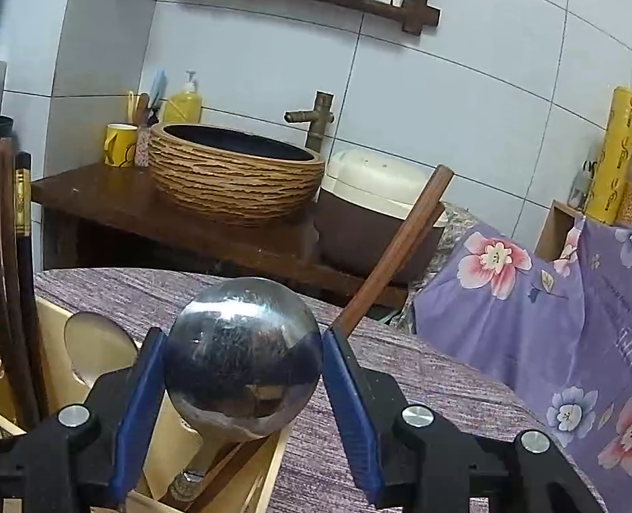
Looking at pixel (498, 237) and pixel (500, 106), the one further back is pixel (500, 106).
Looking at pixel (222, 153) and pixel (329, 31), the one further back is pixel (329, 31).
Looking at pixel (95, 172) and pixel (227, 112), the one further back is pixel (227, 112).
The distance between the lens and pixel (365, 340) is 50.9 cm.
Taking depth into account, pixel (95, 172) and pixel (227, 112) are 40.5 cm apart.
